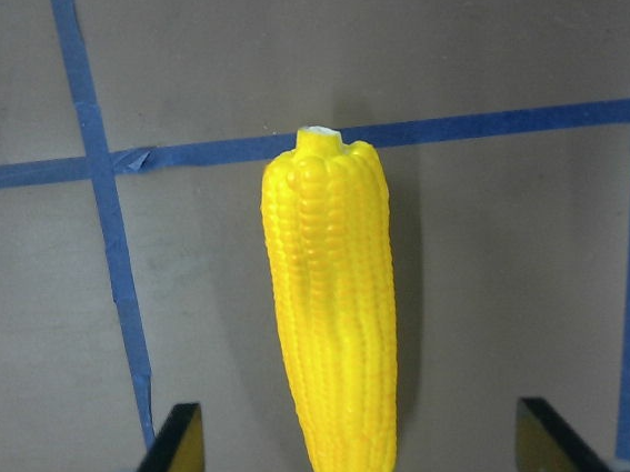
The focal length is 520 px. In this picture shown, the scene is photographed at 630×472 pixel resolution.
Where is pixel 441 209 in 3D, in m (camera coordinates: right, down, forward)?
(0.056, -0.012, 0.229)

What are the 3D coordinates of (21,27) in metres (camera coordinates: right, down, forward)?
(-0.118, -0.084, 0.205)

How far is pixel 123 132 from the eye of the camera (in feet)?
0.713

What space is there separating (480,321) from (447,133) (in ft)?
0.296

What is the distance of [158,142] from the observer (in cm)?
21.9

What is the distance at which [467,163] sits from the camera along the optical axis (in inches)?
8.79

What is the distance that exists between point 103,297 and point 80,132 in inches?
2.94

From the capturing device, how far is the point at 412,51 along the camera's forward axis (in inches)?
8.28

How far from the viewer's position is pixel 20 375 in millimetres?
248

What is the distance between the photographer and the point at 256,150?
0.220 m

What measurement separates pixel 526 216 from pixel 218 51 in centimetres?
15.1

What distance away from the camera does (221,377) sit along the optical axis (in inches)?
9.84

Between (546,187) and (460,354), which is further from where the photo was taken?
(460,354)

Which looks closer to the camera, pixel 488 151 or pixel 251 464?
pixel 488 151

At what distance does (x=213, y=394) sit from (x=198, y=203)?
0.095 m

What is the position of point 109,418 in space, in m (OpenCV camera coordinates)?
(-0.101, 0.090, 0.255)

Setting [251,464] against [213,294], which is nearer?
[213,294]

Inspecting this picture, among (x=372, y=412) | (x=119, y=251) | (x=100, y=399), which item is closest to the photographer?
(x=372, y=412)

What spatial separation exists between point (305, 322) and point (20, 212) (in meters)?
0.136

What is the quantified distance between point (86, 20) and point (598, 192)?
0.750 feet

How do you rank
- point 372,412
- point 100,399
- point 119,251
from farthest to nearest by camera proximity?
point 100,399, point 119,251, point 372,412

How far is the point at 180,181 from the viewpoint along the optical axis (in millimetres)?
224

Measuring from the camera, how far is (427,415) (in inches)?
10.13
